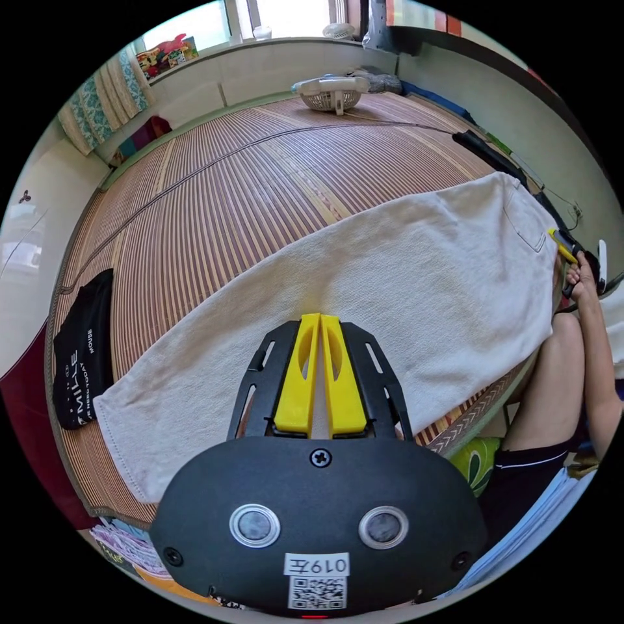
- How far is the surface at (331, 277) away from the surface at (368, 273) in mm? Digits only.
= 51
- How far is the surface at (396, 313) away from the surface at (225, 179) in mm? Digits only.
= 469
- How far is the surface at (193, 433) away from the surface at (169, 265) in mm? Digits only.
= 291
